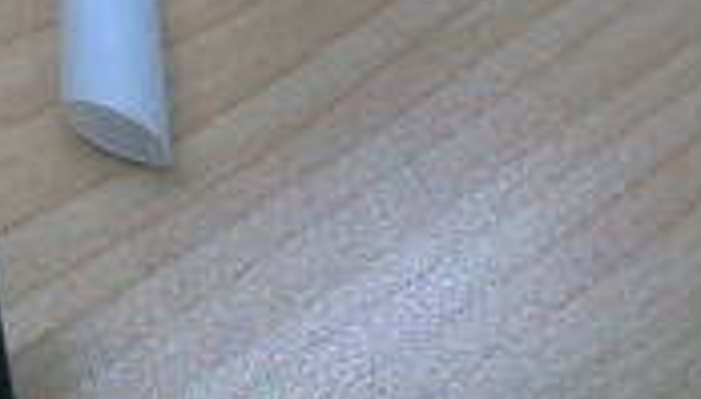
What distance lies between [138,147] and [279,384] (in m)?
0.03

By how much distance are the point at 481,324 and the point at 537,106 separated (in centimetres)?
3.1

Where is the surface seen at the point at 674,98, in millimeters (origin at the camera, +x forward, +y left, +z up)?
(114, -42, 13)

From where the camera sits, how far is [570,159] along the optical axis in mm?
110

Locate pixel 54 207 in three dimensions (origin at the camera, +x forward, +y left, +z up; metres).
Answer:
(0.108, 0.036, -0.001)

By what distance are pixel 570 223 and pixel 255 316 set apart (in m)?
0.04

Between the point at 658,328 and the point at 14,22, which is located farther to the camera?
the point at 14,22

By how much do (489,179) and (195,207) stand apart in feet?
0.12

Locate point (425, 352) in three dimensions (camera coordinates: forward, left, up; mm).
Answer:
(98, -9, -18)

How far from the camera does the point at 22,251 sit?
0.346 feet

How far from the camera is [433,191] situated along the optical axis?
0.356ft

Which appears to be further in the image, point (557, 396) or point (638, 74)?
point (638, 74)

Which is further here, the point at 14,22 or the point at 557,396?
the point at 14,22

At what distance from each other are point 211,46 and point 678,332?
70 mm

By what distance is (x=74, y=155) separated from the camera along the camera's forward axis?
4.40 inches

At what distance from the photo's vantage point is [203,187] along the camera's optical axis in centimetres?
10.9

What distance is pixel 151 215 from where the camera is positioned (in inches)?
4.23

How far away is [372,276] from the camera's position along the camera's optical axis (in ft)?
0.34

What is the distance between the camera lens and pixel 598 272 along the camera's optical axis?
10.3 centimetres

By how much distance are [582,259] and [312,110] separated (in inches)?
1.53

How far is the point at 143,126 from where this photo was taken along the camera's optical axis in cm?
10.4
